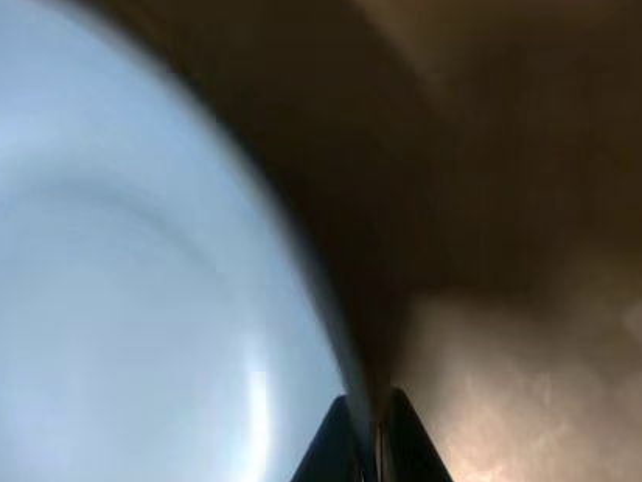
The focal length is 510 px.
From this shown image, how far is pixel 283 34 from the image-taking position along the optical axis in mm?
121

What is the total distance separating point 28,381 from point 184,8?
0.356 feet

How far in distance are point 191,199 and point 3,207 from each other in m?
0.056

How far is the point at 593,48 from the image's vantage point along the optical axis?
0.100m

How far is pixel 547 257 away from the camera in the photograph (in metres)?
0.108

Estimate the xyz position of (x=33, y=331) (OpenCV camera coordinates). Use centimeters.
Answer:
(-7.8, 2.5, 14.3)

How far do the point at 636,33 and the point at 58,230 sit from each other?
0.144 meters

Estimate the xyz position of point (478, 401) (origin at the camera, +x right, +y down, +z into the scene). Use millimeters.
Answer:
(37, 38, 117)

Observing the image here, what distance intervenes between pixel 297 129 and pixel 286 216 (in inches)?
0.83

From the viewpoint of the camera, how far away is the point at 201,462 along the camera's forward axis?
5.22 inches

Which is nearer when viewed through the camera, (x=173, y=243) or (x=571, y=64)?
(x=571, y=64)

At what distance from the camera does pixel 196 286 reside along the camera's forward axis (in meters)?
0.128

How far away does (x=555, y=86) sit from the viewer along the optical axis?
0.338 ft

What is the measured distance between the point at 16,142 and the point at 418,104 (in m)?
0.104

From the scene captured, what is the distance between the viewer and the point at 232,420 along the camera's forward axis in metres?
0.130

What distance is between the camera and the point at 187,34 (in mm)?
127

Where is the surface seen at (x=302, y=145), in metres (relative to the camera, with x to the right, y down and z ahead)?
(-0.004, -0.023, 0.122)

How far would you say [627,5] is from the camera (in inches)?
3.82

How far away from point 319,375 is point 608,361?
0.216 ft

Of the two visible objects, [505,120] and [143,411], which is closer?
[505,120]
